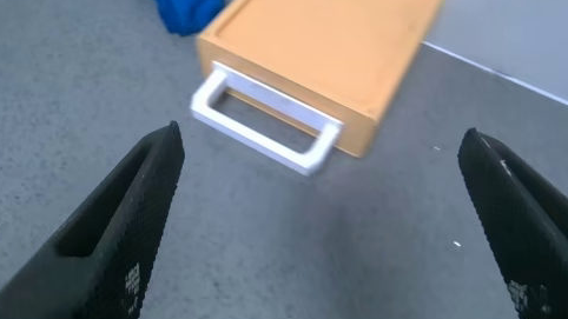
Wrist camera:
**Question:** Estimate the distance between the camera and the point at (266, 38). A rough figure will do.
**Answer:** About 15in.

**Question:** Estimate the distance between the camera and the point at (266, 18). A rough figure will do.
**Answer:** About 16in.

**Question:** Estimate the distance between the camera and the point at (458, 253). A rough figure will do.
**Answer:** About 14in.

